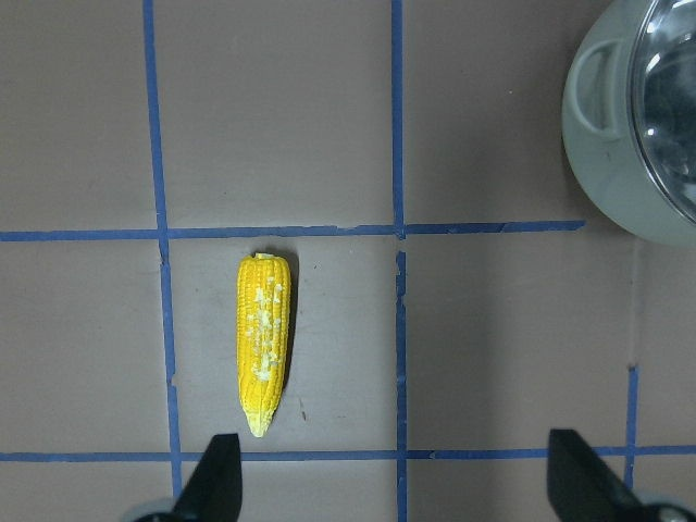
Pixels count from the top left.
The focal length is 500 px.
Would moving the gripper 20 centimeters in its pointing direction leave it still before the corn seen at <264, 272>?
yes
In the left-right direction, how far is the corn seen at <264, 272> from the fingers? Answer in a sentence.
The left/right gap between the gripper fingers and the corn seen at <264, 272> measures 9.4 centimeters to the left.
